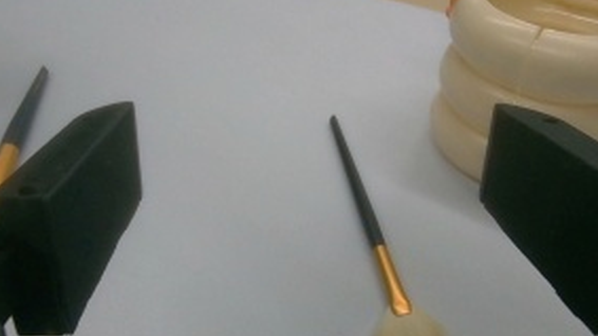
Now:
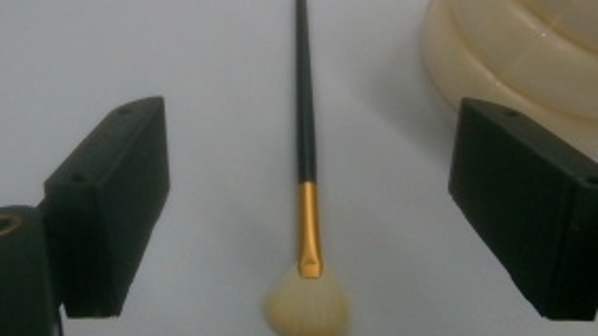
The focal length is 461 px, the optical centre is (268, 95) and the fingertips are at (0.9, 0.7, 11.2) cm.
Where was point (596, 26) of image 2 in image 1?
[544, 84]
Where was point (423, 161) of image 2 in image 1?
[464, 220]
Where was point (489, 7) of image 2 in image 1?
[473, 93]
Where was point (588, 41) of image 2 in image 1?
[544, 97]
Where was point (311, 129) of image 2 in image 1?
[369, 208]
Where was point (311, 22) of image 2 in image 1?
[347, 139]
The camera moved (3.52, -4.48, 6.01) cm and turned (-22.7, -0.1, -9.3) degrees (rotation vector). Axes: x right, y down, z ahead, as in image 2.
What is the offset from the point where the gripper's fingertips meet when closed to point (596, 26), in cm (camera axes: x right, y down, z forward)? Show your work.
Match in image 1: (544, 84)
Lens distortion: small
Corrected for the turn = (544, 84) rotated by (22.7, 0.1, 9.3) degrees = (579, -59)
Disparity in y = -59 - 26 = -85 px
Pixels from centre = -59 - 95 = -154 px
Depth = (focal length · move down - pixels from centre · move ahead) / disparity = (461 · (-4.48) - (-154) · 6.01) / (-85) = (-2065.28 - (-925.54)) / (-85) = -1139.74 / (-85) = 13.4 cm
Right of the camera ≈ 9.7 cm
Down from the camera ≈ -2.0 cm
Offset = (right, down, depth) - fingertips = (9.7, -2.0, 13.4) - (0.9, 0.7, 11.2) = (8.8, -2.7, 2.2) cm
Is that point where the fingertips would close? no
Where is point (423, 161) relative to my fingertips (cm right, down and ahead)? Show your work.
Match in image 1: (464, 220)
Lens distortion: small
Corrected for the turn = (464, 220) rotated by (22.7, 0.1, 9.3) degrees = (450, 64)
Disparity in y = 64 - 161 = -97 px
Pixels from centre = 64 - 95 = -31 px
Depth = (focal length · move down - pixels from centre · move ahead) / disparity = (461 · (-4.48) - (-31) · 6.01) / (-97) = (-2065.28 - (-186.31)) / (-97) = -1878.97 / (-97) = 19.4 cm
Right of the camera = (x - centre x) · depth / focal length = (423 - 268) · 19.4 / 461 = 6.5 cm
Down from the camera = (y - centre y) · depth / focal length = (161 - 95) · 19.4 / 461 = 2.8 cm
Offset = (right, down, depth) - fingertips = (6.5, 2.8, 19.4) - (0.9, 0.7, 11.2) = (5.6, 2.1, 8.2) cm
Is that point where the fingertips would close? no
